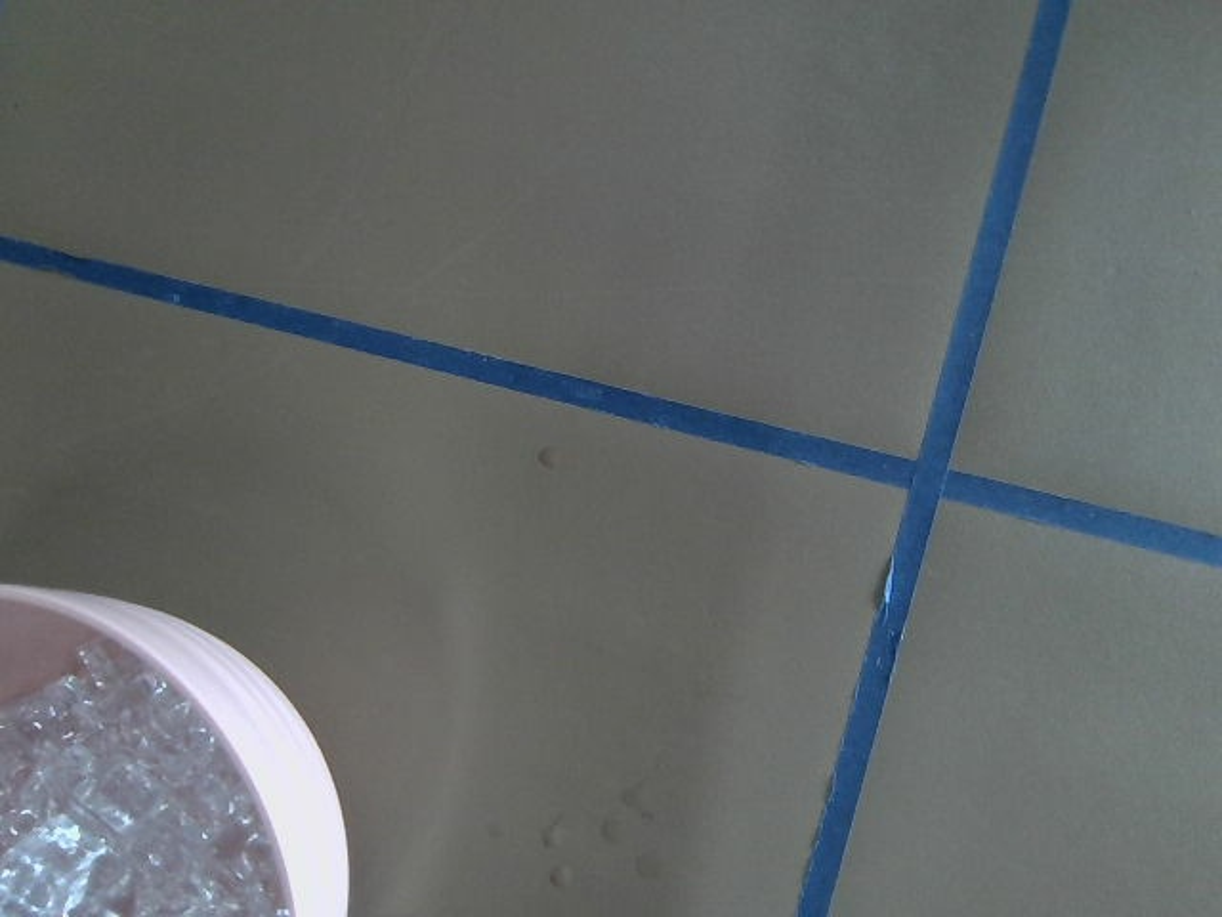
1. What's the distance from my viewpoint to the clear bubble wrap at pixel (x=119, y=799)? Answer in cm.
approximately 28.5 centimeters
